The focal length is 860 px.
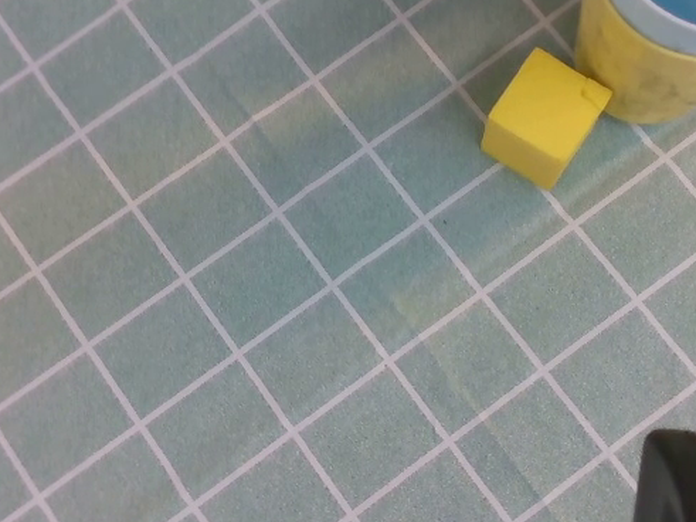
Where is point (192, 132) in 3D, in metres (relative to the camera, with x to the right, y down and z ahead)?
(-0.067, -0.055, 0.374)

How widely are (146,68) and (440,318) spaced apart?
16.8 cm

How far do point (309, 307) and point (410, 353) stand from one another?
0.046 metres

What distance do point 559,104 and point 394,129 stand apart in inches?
2.86

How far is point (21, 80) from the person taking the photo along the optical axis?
1.265 feet

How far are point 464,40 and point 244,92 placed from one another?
98 mm

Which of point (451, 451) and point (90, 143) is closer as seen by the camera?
point (451, 451)

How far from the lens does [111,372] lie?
0.353m

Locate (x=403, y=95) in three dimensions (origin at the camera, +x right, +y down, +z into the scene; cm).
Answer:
(2.4, -7.1, 37.1)

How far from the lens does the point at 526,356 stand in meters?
0.343

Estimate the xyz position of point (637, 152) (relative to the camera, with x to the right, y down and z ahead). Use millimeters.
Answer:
(121, -45, 358)

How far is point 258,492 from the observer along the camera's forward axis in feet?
1.106

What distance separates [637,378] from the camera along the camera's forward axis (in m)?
0.338

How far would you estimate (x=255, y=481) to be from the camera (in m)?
0.338

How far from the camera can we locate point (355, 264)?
1.169 feet

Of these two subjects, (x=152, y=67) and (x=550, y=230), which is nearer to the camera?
(x=550, y=230)

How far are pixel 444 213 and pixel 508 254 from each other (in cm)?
3.1

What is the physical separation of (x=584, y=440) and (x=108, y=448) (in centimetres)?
18.7

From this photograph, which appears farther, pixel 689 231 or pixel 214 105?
pixel 214 105

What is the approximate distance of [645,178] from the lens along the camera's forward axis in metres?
0.356

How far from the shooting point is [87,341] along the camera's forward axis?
1.172 feet
